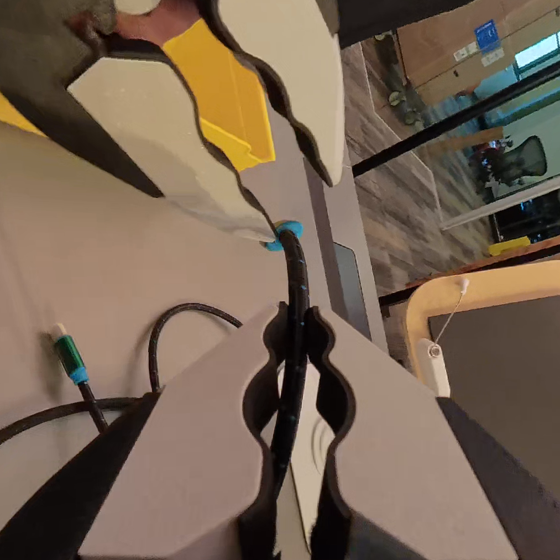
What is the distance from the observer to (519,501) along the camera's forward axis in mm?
66

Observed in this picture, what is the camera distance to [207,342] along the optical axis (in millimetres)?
437

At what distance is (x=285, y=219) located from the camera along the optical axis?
634mm

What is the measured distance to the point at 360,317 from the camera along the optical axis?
2.397 feet

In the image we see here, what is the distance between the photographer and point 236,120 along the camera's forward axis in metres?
0.47

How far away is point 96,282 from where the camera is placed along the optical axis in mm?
363

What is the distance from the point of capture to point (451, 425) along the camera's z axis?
0.271 feet
